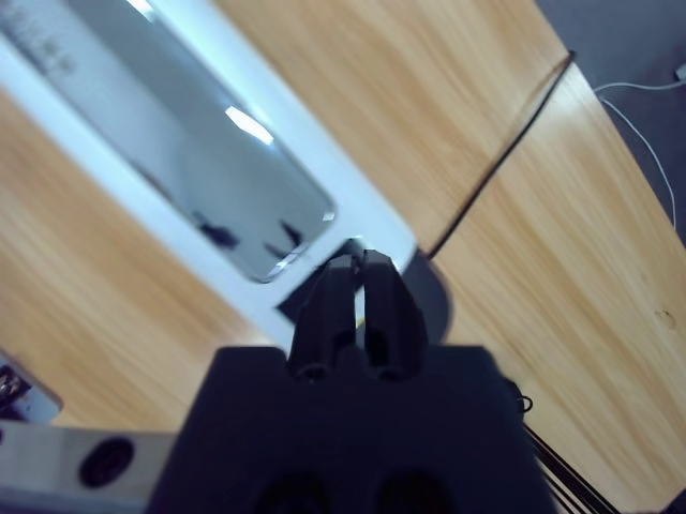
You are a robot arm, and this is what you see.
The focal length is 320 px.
- the surface at x=548, y=250 or the surface at x=252, y=138 in front: The surface at x=252, y=138
- the surface at x=343, y=57 distance from viewpoint: 12.9 in
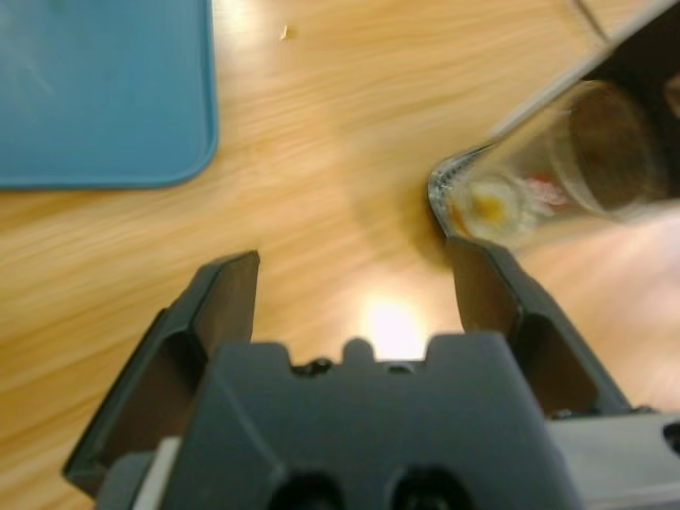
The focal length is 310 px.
- the surface at x=225, y=108 or the tumbler at x=563, y=159 in front: The tumbler at x=563, y=159
- the coffee at x=492, y=207 distance from viewpoint: 7.0 in
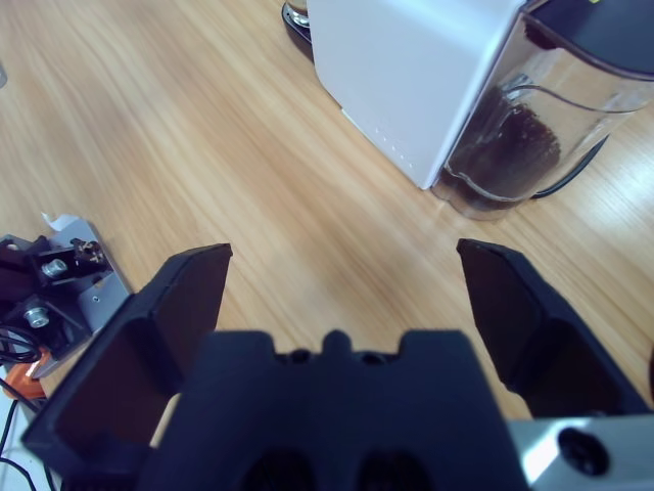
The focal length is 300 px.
- the smoky translucent plastic tank at x=532, y=124 or the surface at x=485, y=302 in front: The surface at x=485, y=302
- the surface at x=526, y=252 distance from viewpoint: 10.6 in
